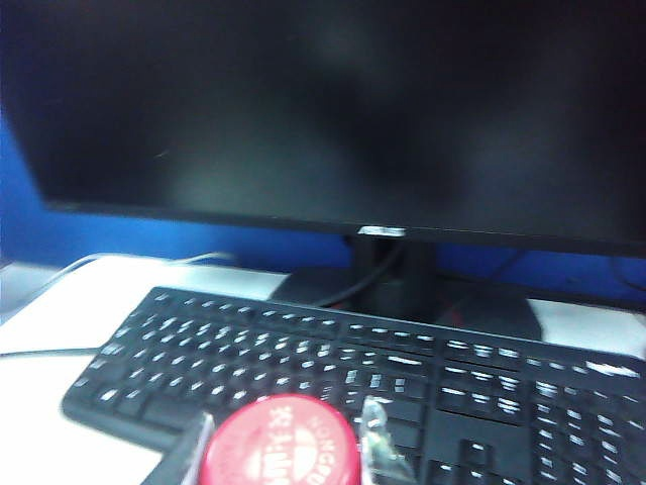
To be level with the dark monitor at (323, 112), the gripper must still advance 234 millimeters.
